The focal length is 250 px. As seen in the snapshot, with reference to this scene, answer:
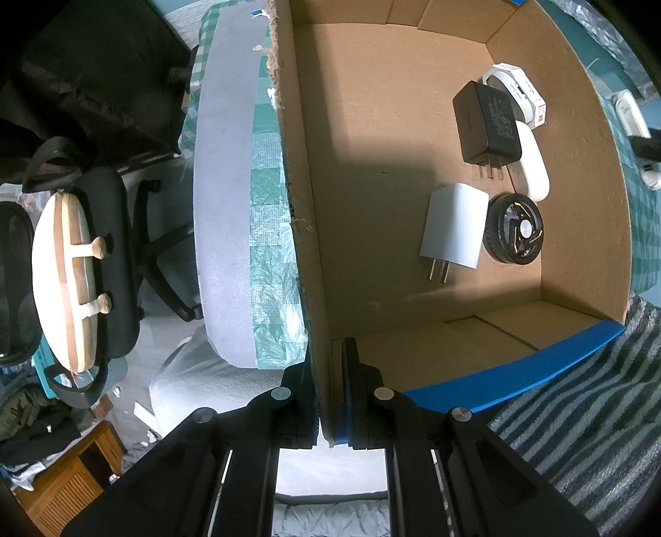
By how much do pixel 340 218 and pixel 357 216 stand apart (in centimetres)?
1.3

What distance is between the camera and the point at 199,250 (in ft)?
0.580

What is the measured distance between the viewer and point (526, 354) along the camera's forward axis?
11.1cm

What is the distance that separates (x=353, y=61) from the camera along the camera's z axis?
6.14 inches

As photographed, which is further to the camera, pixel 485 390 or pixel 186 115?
pixel 186 115

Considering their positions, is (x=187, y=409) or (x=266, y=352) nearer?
(x=266, y=352)

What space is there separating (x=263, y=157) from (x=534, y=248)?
225 millimetres

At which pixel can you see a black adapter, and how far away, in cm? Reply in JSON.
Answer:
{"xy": [488, 124], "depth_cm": 12.9}

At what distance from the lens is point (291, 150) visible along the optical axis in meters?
0.079

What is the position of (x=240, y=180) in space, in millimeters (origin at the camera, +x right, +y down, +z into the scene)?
(-66, -73, 170)

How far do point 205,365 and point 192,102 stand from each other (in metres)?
0.701

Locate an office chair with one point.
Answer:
[103,264]

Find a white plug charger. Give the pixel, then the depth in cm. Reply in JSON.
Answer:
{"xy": [454, 231], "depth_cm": 13.5}

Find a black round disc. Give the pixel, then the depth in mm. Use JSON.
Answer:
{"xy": [514, 234], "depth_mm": 152}

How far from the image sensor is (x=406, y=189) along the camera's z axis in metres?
0.173

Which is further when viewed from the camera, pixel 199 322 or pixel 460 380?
pixel 199 322

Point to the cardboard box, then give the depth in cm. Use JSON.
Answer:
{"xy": [384, 136], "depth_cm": 16.7}

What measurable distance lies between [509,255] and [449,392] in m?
0.124

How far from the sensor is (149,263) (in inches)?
27.99

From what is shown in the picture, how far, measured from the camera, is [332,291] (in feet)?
0.599

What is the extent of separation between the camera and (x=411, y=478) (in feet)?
0.147

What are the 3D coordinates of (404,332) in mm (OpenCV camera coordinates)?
(55, 39, 178)
